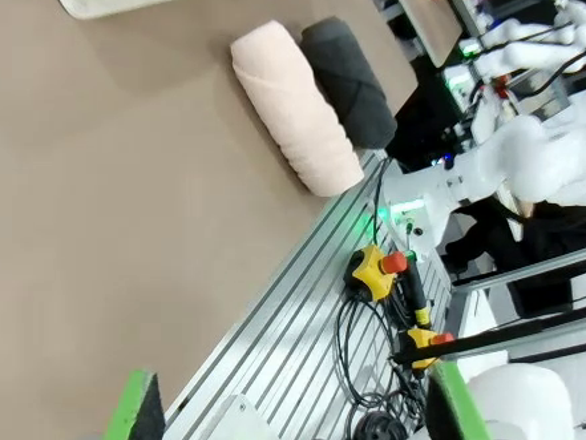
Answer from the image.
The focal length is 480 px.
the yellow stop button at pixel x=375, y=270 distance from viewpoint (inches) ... 33.9
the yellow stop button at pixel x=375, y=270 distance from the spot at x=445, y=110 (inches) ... 52.1
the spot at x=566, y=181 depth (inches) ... 34.3
